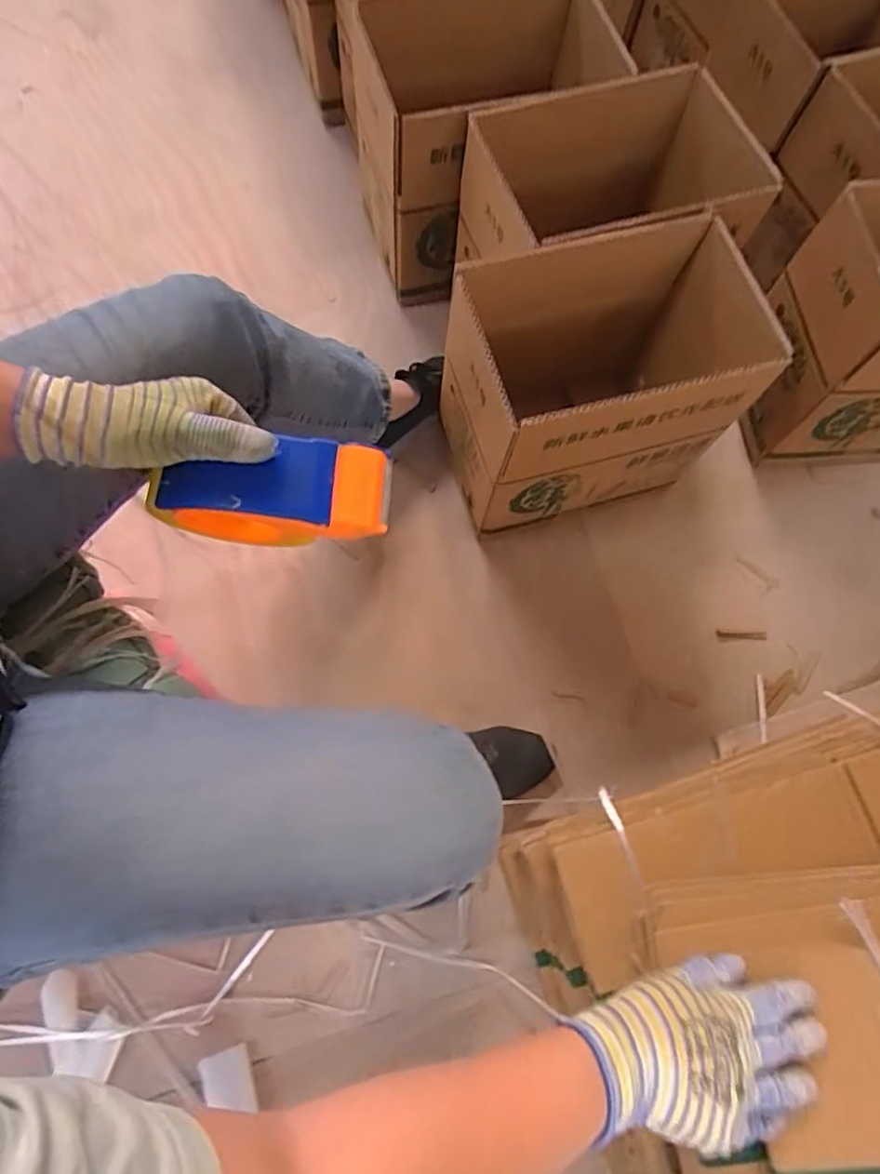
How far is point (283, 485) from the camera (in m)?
0.419
